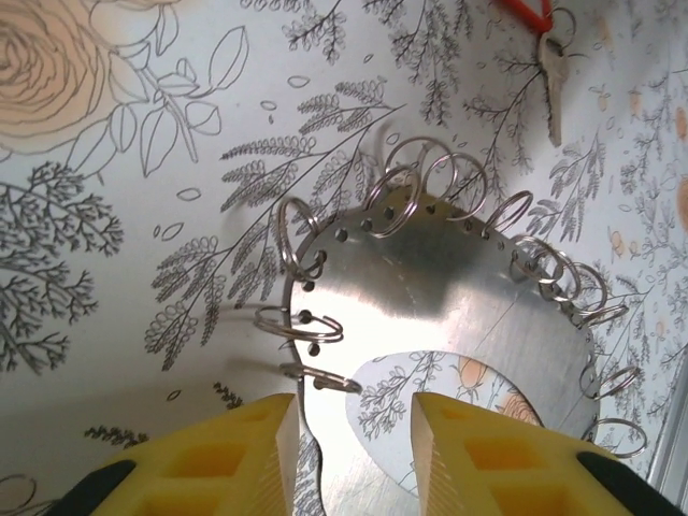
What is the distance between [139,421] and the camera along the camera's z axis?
0.314 ft

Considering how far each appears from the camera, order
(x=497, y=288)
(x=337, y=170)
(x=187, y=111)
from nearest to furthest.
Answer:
(x=187, y=111) < (x=337, y=170) < (x=497, y=288)

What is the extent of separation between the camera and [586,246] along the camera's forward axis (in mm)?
205

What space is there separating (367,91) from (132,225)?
0.083 m

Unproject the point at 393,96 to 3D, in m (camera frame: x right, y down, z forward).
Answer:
(0.016, -0.056, 0.143)

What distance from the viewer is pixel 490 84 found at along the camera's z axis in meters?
0.172

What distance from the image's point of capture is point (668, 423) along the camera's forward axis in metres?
0.246

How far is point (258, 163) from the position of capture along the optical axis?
4.53 inches

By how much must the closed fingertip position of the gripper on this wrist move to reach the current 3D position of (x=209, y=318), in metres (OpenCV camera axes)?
(-0.037, -0.019, 0.012)

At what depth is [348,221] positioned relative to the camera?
0.424ft

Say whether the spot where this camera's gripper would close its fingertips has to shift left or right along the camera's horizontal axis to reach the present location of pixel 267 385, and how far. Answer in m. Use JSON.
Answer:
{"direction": "left", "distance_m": 0.024}

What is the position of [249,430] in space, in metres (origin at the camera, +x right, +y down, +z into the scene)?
(-0.017, 0.030, 0.074)

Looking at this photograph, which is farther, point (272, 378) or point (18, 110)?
point (272, 378)

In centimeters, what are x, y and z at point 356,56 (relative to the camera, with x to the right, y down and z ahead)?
(0.3, -6.6, 13.5)

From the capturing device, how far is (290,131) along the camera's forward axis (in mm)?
121

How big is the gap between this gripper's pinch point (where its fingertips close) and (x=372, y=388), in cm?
3.9

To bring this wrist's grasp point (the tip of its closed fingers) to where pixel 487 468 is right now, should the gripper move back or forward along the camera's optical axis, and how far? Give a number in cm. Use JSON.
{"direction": "back", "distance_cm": 2.1}

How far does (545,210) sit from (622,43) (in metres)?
0.134

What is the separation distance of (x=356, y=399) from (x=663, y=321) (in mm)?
222

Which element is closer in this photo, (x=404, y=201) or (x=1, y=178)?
(x=1, y=178)

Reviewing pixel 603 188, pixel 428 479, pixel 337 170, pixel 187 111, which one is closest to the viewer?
pixel 428 479

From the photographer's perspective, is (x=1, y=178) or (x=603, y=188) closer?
(x=1, y=178)

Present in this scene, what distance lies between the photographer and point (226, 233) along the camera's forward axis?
109 millimetres

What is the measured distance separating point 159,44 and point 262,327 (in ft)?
0.250

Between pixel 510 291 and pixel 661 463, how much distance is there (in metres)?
0.168

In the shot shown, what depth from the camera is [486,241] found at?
0.531ft
